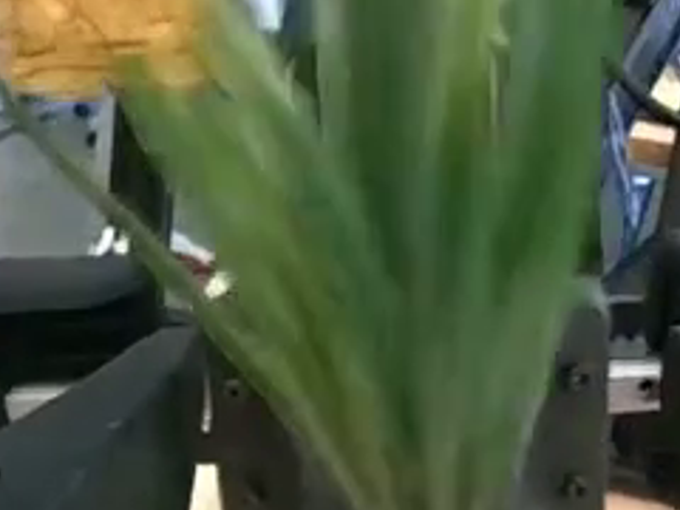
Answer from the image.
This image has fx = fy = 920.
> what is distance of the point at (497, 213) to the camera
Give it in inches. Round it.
Roughly 4 inches.
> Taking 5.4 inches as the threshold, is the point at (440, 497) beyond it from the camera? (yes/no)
No.
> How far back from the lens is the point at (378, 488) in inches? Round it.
4 inches or so.
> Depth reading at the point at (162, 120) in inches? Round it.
Approximately 3 inches.
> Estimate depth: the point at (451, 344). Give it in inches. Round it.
The camera is 4 inches from the point at (451, 344).
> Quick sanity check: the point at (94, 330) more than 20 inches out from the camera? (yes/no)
No.
